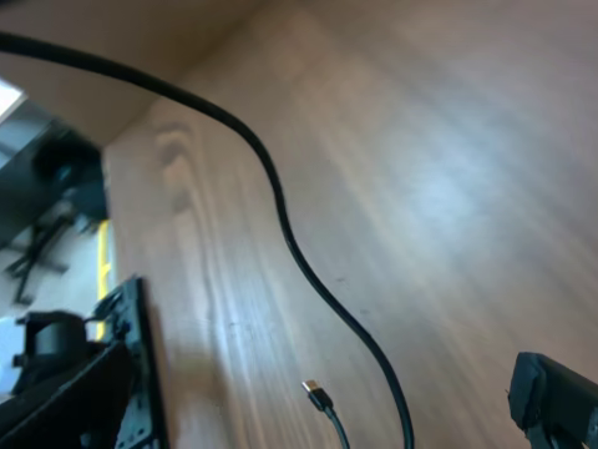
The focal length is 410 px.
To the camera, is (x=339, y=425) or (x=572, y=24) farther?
(x=572, y=24)

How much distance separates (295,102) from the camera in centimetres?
62.1

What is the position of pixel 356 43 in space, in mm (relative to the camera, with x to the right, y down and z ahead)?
(88, -274, 603)

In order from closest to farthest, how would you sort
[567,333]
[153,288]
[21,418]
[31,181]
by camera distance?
[21,418]
[567,333]
[153,288]
[31,181]

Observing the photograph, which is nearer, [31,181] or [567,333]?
[567,333]

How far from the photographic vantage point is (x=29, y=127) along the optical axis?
2147mm

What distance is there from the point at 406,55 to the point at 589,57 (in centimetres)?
21.7

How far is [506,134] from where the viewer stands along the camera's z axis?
41.9cm

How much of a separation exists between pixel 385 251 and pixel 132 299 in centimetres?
38.5

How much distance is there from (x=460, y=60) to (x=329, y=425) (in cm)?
44.8

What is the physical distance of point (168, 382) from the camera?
54.0cm

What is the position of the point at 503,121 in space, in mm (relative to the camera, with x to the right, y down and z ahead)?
(225, -113, 426)

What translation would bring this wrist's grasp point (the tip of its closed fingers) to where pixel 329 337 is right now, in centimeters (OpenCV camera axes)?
(2.8, 8.8, 34.5)

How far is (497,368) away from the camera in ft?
1.116

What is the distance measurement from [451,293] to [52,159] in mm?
2284

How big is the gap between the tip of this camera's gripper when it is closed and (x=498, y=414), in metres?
0.309

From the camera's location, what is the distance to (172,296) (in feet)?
1.969

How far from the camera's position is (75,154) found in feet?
7.060

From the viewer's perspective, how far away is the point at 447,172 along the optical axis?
1.439 feet

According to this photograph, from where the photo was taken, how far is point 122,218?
754mm

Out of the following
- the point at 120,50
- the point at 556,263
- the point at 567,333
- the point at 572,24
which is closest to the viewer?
the point at 567,333

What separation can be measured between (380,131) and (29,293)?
2.607 metres

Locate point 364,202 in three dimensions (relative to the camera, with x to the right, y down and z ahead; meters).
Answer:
(0.080, -0.026, 0.483)

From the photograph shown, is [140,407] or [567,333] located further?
[140,407]

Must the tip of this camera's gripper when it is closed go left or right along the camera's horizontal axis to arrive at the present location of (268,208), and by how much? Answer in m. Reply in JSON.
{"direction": "left", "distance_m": 0.047}

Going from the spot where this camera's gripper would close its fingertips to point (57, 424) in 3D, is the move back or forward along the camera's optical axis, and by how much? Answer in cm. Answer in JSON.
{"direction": "back", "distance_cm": 2.1}

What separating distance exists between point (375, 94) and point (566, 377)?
0.513 m
